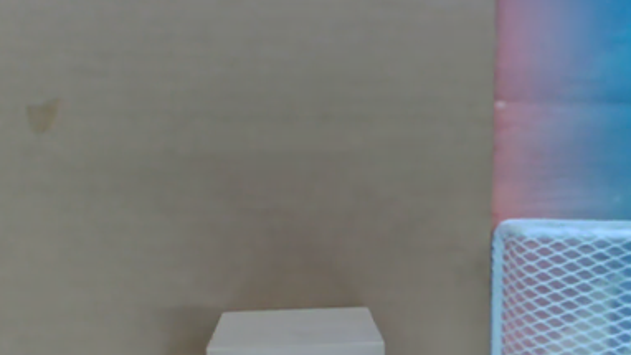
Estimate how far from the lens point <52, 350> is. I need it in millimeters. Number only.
305
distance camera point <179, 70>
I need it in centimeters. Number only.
30.8
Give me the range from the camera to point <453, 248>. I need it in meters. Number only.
0.318
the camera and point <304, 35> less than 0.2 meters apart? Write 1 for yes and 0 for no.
0
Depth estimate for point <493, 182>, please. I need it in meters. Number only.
0.319
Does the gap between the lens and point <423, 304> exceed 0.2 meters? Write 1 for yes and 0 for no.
1
